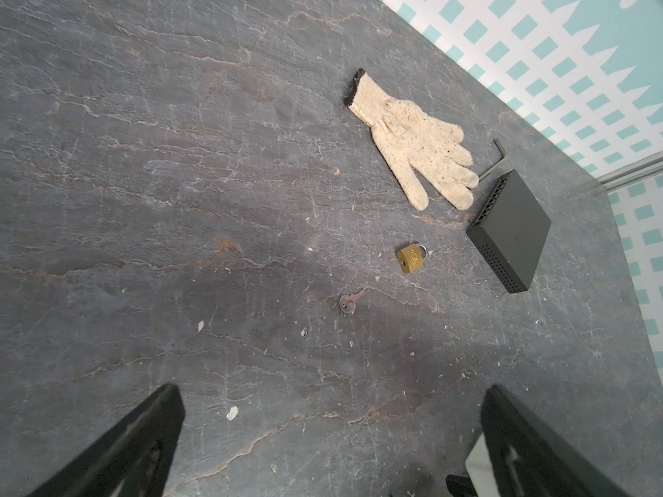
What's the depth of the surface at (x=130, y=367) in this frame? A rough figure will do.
19 centimeters
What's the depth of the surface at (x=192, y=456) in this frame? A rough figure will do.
20 centimeters
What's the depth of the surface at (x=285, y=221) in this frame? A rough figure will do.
27 centimeters
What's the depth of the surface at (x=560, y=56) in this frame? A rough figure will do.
53 centimeters
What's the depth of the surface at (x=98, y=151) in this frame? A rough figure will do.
21 centimeters
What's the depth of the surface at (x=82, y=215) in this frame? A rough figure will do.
20 centimeters
